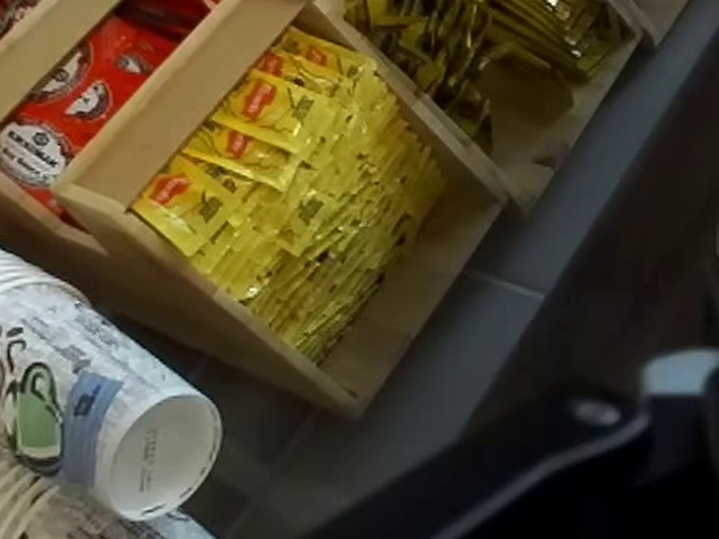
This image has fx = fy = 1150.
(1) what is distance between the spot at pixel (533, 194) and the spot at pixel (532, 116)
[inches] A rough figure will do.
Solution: 2 inches
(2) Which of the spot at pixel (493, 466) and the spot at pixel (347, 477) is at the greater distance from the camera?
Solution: the spot at pixel (347, 477)
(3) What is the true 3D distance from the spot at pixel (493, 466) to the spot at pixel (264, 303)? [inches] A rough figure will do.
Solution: 20 inches
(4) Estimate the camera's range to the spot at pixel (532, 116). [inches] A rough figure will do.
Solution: 29 inches
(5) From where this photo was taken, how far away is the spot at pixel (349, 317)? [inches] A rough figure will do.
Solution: 27 inches
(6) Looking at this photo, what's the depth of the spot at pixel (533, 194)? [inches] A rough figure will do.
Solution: 28 inches
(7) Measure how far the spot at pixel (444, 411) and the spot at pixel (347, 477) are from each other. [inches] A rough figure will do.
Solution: 3 inches
